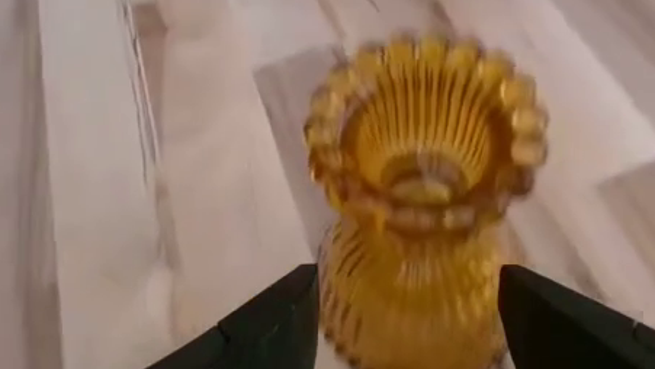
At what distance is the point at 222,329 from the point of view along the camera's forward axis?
74 mm

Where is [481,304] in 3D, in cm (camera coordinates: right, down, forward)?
(4.1, 3.2, 12.2)

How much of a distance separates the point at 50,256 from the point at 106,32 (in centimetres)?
11.0

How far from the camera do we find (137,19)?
9.18 inches

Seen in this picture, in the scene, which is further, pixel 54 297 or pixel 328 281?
pixel 54 297

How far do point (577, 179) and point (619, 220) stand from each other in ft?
0.06

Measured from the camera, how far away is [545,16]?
0.20 m

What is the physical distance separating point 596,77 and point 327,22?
11.5 centimetres

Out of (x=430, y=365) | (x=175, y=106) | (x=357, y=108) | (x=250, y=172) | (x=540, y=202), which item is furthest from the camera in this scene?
(x=175, y=106)

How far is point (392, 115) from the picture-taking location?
0.287 feet

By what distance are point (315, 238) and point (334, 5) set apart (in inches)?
4.47

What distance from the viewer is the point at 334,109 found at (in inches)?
3.22

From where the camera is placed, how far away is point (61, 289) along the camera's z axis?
0.569 ft

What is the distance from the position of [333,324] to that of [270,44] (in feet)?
0.42

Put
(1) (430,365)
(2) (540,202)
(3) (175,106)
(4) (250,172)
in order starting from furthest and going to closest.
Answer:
1. (3) (175,106)
2. (4) (250,172)
3. (2) (540,202)
4. (1) (430,365)

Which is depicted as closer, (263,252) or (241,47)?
(263,252)

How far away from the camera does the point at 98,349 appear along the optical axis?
16.1cm

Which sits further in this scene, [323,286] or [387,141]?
[323,286]

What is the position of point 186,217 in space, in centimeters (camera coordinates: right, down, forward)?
(-5.1, 1.2, 17.9)

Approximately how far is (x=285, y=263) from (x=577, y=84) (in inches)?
5.15

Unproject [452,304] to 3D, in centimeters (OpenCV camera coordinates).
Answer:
(3.2, 3.1, 11.8)

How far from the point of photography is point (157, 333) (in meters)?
0.16

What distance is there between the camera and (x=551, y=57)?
0.18 metres
